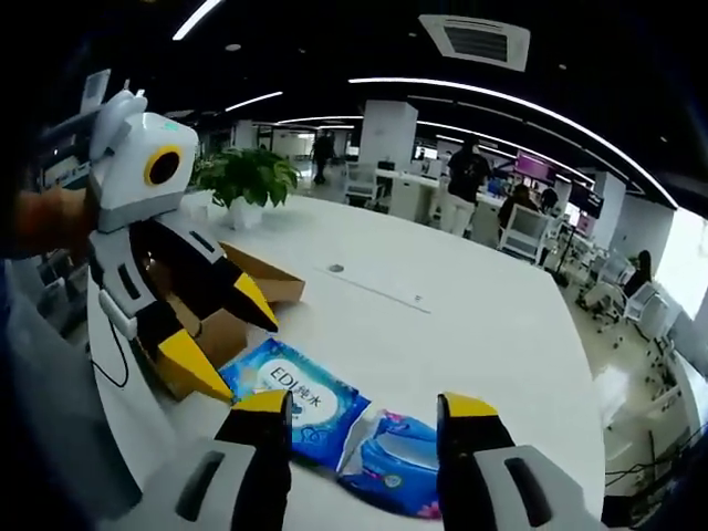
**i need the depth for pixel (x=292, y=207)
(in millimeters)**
1037 millimeters

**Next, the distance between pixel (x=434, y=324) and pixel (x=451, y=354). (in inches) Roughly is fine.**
3 inches

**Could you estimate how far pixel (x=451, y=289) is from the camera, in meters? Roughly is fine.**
0.56 meters

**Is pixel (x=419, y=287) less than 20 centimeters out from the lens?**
no

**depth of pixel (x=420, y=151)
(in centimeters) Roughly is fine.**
544 centimeters

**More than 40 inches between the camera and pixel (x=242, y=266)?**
no

